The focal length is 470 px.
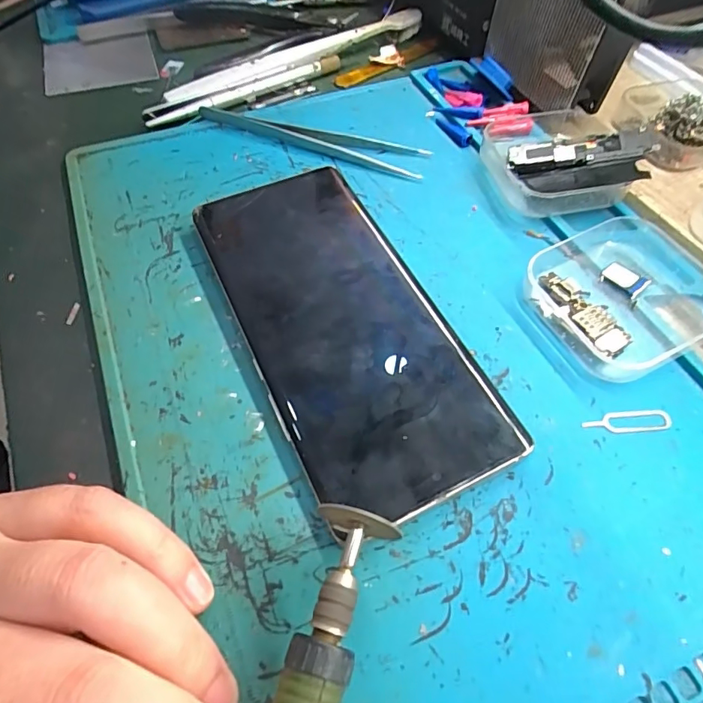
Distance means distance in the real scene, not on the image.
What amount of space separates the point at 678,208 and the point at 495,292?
122mm

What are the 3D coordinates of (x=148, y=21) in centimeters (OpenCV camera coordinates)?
(-14.1, -23.0, 32.8)

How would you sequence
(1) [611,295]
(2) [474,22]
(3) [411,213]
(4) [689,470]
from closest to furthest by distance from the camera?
1. (4) [689,470]
2. (1) [611,295]
3. (3) [411,213]
4. (2) [474,22]

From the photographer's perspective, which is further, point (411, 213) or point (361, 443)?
point (411, 213)

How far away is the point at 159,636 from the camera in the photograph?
11.4cm

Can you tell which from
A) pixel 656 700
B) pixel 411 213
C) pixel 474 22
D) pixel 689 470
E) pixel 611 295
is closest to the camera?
pixel 656 700

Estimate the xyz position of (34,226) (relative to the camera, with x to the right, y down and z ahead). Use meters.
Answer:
(-0.153, -0.060, 0.228)

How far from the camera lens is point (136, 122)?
0.886ft

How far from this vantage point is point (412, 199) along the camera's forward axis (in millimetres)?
236

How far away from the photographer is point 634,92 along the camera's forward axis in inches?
11.22

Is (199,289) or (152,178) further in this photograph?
(152,178)

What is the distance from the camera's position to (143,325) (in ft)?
0.635

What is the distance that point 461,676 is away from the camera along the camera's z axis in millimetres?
132

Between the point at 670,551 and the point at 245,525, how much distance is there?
5.32 inches

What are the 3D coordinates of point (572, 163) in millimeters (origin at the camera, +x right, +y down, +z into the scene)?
(108, -92, 229)

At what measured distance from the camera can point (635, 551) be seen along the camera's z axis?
0.492 ft

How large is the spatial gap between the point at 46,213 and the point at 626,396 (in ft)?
0.895

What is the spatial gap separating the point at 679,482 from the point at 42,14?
0.472 meters

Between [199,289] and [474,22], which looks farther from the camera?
[474,22]

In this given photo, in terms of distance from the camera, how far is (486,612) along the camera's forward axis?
0.140m

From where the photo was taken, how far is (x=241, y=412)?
0.174m

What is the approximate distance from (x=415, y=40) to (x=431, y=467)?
0.305 m
